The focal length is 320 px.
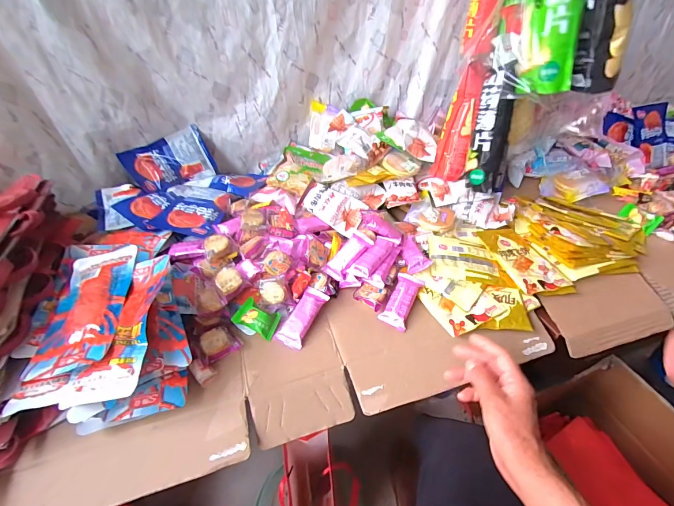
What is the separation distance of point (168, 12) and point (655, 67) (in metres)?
1.27

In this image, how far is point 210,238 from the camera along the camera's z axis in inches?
21.94

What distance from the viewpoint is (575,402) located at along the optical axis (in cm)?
79.1

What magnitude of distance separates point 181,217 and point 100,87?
27.9 centimetres

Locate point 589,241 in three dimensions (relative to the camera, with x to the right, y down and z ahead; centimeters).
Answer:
(43.6, -2.0, 55.9)

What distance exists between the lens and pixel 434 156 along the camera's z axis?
668mm

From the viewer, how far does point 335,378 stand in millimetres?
469

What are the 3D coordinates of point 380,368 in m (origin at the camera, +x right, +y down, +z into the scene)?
(0.064, 0.169, 0.474)

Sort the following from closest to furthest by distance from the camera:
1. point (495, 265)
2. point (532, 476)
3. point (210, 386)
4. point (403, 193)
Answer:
point (532, 476)
point (210, 386)
point (495, 265)
point (403, 193)

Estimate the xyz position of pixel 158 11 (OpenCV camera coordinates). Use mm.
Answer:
(-307, -414, 555)

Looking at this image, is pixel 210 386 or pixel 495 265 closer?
pixel 210 386

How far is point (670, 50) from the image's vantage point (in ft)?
2.98

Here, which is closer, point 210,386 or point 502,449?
point 502,449

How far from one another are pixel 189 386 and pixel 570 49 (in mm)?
693

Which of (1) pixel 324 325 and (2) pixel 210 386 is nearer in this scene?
(2) pixel 210 386

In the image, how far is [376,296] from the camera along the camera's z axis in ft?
1.76

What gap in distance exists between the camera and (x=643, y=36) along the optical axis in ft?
2.83

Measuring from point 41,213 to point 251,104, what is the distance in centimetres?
43.0

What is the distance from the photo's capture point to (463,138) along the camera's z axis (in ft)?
2.07

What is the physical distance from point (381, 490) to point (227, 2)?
105.0 centimetres

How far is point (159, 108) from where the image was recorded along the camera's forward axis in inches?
26.20

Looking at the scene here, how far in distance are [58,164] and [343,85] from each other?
0.64 metres

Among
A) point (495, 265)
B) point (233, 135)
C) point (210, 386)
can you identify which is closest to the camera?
point (210, 386)
